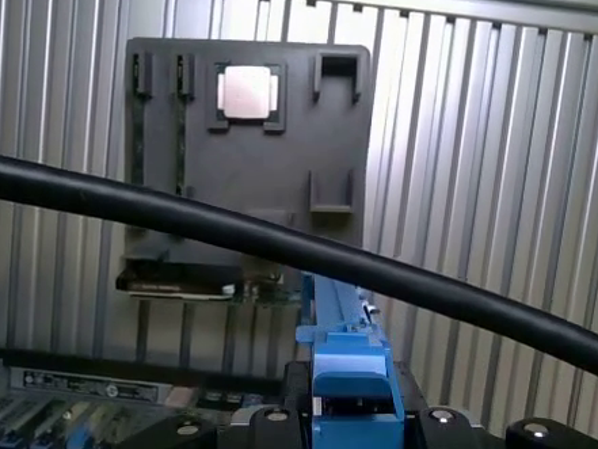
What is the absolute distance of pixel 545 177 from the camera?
1.514ft

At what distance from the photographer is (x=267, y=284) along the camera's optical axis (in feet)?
1.362

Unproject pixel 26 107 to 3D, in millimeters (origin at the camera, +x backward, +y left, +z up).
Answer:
(-458, 232, 99)

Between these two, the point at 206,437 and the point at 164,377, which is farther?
the point at 164,377

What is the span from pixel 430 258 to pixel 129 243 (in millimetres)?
259

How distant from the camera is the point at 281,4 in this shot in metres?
0.450

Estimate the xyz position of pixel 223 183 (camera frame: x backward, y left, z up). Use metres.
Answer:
(-0.454, 0.064, 0.034)

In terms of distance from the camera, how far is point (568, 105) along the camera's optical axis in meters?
0.455

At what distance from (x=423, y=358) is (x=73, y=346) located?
311 millimetres

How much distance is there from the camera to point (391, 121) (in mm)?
457

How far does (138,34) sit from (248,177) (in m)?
0.150

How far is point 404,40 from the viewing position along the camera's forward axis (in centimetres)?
45.4

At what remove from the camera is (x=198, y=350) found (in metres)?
0.472

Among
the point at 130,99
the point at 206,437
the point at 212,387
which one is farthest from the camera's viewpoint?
the point at 212,387

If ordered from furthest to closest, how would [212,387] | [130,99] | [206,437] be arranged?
[212,387] → [130,99] → [206,437]

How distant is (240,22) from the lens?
451 millimetres

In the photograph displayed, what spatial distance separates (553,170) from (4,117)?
47.3 centimetres

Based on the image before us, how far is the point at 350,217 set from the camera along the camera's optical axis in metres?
0.457

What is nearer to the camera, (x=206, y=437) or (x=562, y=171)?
(x=206, y=437)

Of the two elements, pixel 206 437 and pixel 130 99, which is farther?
pixel 130 99

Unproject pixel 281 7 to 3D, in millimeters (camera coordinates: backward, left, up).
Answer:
(-450, 15, 181)

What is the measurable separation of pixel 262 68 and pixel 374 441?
0.368m

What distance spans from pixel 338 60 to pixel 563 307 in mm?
289
